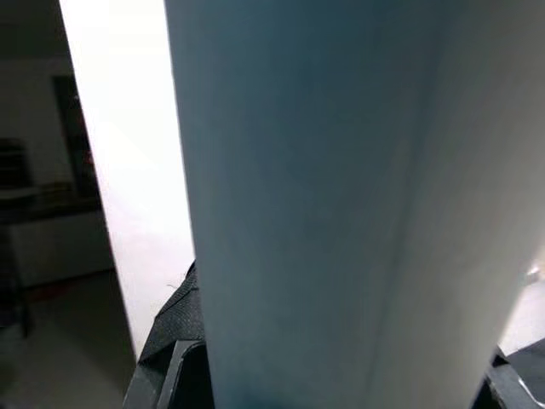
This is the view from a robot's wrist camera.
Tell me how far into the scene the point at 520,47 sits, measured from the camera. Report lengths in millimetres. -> 41
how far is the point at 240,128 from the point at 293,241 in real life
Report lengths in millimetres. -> 17
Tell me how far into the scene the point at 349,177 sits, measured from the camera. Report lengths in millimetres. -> 43
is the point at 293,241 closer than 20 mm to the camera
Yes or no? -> no
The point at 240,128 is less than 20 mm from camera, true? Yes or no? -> no
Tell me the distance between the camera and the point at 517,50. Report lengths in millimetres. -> 41
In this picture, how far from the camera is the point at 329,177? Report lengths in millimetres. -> 43
